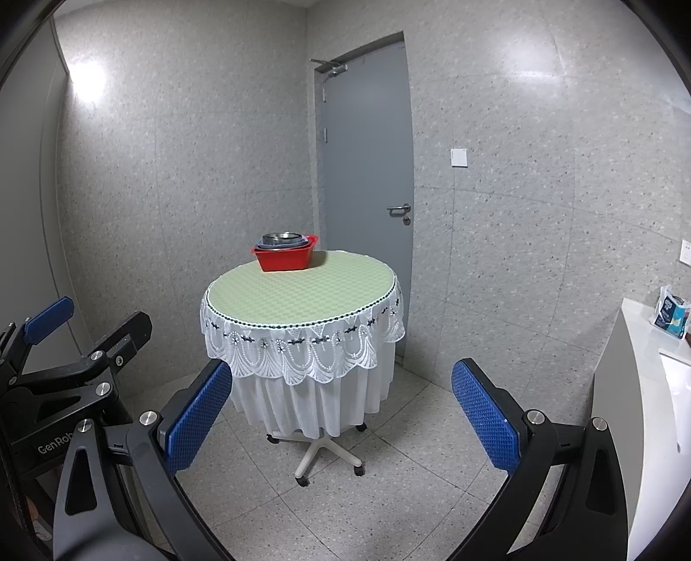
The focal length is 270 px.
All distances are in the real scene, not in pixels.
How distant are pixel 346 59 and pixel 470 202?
53.17 inches

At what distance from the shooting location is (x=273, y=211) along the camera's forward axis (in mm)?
1854

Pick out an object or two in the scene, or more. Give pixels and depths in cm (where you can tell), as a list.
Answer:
- white counter (643,388)
- blue-white packet (671,313)
- tub (285,258): 87.7 cm

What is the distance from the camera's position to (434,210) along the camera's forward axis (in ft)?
4.24

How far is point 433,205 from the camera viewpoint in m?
1.28

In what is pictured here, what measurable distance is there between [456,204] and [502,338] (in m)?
0.71

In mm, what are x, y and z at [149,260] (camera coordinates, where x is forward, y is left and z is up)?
(1343, 1181, 148)

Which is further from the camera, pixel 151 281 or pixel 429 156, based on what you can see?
pixel 151 281

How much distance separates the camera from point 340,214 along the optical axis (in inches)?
76.10

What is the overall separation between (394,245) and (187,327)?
149.3 centimetres

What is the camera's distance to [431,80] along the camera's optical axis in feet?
3.33

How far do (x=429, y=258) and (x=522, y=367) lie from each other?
78.5cm

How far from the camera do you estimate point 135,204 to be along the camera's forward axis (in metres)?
1.20

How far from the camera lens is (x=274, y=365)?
1.999ft

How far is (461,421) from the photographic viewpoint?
1244 millimetres

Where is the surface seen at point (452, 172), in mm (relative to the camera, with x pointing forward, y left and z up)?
(1143, -543, 543)

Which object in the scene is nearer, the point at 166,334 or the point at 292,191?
the point at 166,334
